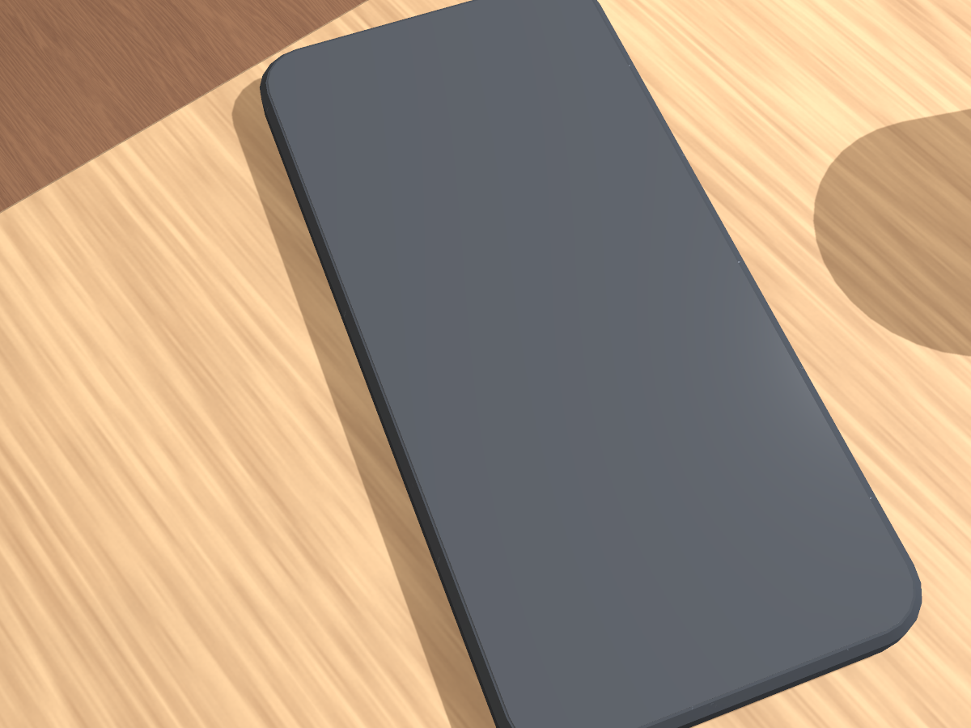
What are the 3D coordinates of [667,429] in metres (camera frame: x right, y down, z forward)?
(0.033, 0.012, 0.231)

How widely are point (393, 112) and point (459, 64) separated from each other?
0.02 m

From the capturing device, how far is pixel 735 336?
240mm

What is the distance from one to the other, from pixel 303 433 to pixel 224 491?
0.058 ft

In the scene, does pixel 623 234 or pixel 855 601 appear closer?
pixel 855 601

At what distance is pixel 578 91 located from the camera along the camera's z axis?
0.876ft

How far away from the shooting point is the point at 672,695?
20.8 centimetres

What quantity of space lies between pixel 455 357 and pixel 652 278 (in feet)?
0.13

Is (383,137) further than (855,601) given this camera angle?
Yes

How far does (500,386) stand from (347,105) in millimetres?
72

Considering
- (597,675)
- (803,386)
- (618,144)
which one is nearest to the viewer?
(597,675)

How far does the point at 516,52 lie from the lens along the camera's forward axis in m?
0.27

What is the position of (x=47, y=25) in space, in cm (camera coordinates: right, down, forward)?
(-51.8, -40.0, 152.5)

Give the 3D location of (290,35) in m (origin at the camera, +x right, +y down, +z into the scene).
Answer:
(-0.229, -0.388, 1.521)

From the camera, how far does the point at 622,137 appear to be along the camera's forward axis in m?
0.26

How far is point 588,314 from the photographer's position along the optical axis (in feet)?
0.79

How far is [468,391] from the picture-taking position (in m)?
0.23

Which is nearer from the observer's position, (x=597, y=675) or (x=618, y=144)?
(x=597, y=675)

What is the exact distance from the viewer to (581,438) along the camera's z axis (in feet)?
0.75

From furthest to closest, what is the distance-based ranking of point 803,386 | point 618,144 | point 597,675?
1. point 618,144
2. point 803,386
3. point 597,675

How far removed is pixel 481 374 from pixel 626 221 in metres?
0.04

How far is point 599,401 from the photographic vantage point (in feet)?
0.77
